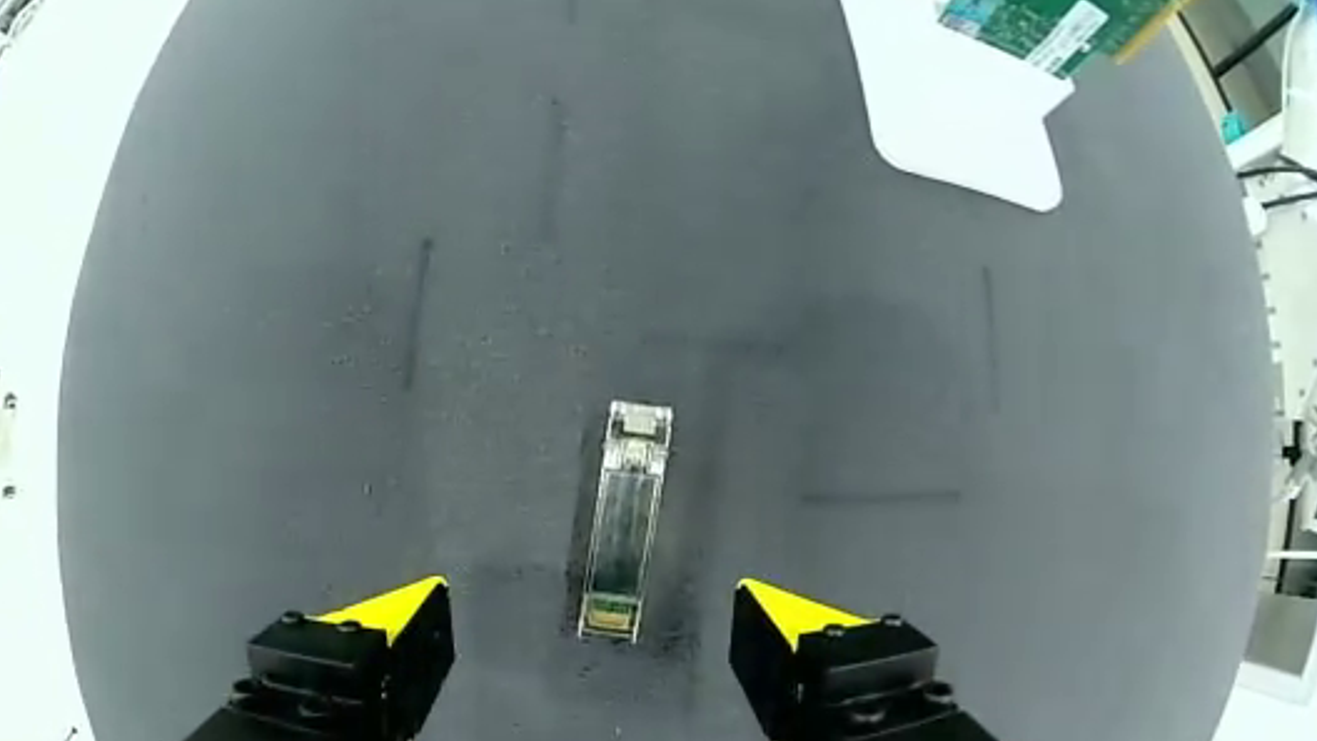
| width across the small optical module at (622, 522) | 0.6in. |
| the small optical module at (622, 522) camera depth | 4.6in. |
